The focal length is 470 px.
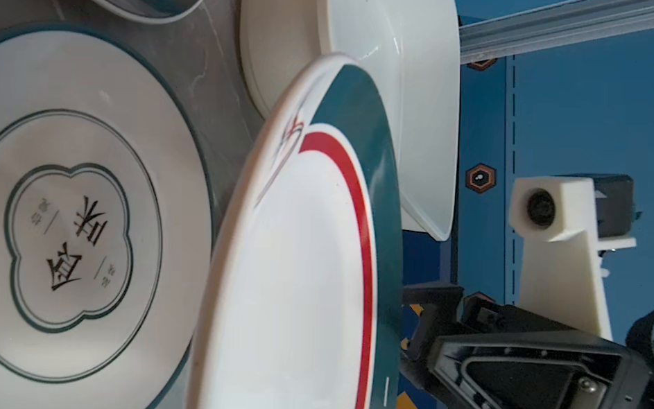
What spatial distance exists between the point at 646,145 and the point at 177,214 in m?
0.733

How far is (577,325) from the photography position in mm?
296

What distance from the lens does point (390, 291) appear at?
23.0 centimetres

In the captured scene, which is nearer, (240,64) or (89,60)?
(89,60)

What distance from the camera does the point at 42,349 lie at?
0.671ft

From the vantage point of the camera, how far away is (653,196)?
31.37 inches

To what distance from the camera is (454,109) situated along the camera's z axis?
76.4 cm

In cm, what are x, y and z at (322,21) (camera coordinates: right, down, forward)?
(-0.7, -11.4, 32.7)

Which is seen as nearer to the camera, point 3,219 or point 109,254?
point 3,219

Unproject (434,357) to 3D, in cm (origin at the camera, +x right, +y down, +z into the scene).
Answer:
(4.7, 6.9, 24.4)

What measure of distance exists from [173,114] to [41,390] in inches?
6.54

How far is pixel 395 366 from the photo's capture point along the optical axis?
9.36 inches

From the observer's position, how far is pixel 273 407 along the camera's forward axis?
0.492 feet

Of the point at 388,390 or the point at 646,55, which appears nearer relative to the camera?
the point at 388,390

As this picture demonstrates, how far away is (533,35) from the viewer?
0.865 metres

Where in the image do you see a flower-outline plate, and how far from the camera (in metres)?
[42, 242], 0.208 metres

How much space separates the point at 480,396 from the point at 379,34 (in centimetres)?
56.0

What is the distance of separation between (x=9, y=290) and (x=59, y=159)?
2.71 inches
